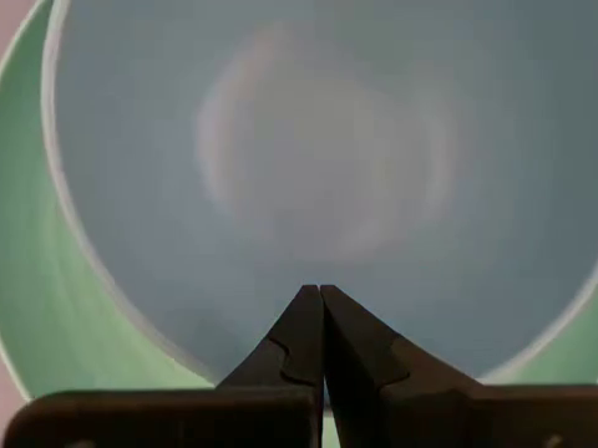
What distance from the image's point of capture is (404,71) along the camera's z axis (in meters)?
0.168

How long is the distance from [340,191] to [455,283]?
0.058 metres

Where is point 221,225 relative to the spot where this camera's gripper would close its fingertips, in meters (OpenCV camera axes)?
(-0.035, -0.020, 0.047)

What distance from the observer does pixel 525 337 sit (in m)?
0.135

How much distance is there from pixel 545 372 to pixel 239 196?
0.485 feet

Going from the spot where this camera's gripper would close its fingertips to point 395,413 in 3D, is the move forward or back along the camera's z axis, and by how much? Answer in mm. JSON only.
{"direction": "back", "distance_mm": 56}

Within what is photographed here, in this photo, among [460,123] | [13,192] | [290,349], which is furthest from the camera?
[460,123]

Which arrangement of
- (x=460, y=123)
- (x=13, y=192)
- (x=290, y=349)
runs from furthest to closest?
(x=460, y=123) → (x=13, y=192) → (x=290, y=349)

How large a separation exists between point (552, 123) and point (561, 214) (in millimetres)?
34

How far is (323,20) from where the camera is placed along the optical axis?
0.161m

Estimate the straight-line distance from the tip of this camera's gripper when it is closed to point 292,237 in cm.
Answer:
5.7

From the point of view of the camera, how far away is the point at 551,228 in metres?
0.149

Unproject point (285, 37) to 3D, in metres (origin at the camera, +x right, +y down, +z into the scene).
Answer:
(-0.005, -0.074, 0.161)

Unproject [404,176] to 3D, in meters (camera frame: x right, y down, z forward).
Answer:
(0.044, -0.020, 0.173)

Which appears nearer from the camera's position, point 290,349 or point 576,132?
point 290,349

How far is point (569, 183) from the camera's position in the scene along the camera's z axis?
5.88 inches

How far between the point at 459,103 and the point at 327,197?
6.6cm

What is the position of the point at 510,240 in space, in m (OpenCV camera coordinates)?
(0.079, 0.006, 0.155)

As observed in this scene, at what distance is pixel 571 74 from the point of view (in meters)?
0.147

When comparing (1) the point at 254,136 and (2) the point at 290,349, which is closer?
(2) the point at 290,349

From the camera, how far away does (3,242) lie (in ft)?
0.437

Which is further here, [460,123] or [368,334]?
[460,123]

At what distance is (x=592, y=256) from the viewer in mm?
139

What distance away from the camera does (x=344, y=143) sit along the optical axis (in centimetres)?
17.2

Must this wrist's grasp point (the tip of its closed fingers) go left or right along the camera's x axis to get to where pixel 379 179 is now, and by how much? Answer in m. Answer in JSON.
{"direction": "right", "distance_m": 0.030}

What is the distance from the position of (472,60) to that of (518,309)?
9.6 cm

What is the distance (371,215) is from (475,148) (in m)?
0.049
